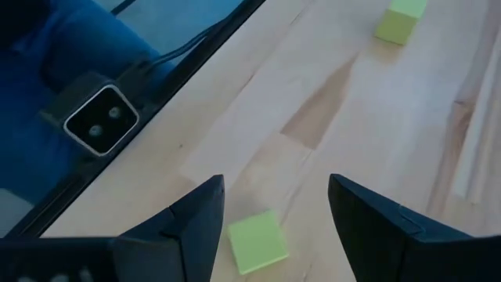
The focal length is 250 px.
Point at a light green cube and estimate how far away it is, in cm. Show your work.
Pixel: (257, 240)
Edges: (232, 250), (284, 233)
Size in pixels = √((284 - 232)² + (250 - 233)²) = 55 px
Real size ≈ 3.5 cm
Distance from the camera = focal length · real size / size in pixels = 250 · 3.5 / 55 = 15.9 cm
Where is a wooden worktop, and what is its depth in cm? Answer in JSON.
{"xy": [368, 134], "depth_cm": 19.9}
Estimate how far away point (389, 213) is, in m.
0.07
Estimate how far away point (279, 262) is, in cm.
15.9
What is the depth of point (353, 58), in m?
0.24
